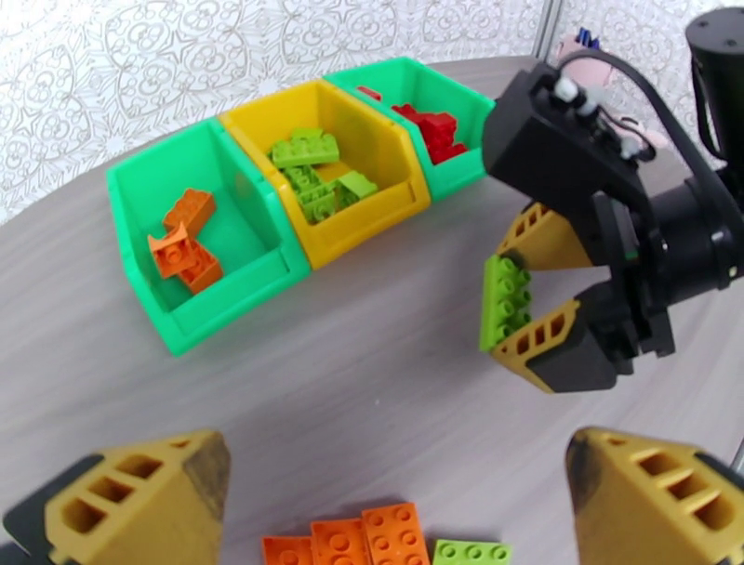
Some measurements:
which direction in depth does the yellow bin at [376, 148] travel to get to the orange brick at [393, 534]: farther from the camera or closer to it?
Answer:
closer
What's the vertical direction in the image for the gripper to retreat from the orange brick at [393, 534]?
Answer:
up
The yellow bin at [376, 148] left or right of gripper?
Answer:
left
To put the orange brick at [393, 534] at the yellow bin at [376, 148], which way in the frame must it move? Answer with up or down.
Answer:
up
